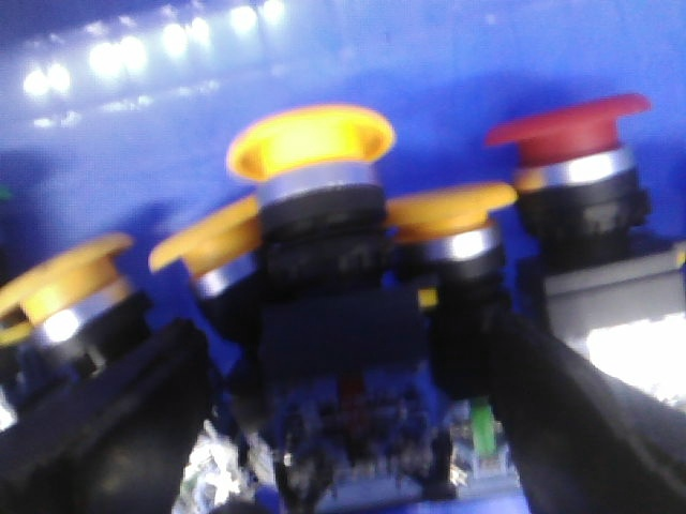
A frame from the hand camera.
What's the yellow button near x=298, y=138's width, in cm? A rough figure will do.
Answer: roughly 1 cm
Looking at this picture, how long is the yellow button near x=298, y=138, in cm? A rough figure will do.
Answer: roughly 4 cm
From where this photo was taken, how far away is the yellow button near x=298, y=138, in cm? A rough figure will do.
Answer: roughly 11 cm
